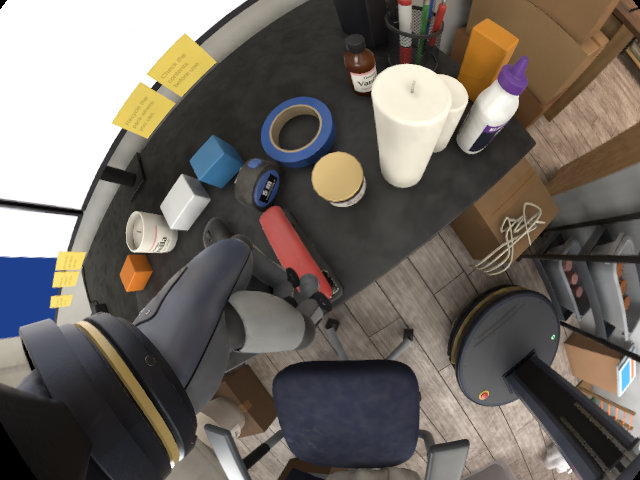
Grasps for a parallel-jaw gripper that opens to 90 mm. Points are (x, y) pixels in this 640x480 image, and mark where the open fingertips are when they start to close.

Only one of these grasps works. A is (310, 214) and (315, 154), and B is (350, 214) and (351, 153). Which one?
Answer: B

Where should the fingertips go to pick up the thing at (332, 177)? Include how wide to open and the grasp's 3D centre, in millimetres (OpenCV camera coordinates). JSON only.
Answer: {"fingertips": [[328, 214], [342, 151]], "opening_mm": 89, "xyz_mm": [21, -76, 308]}

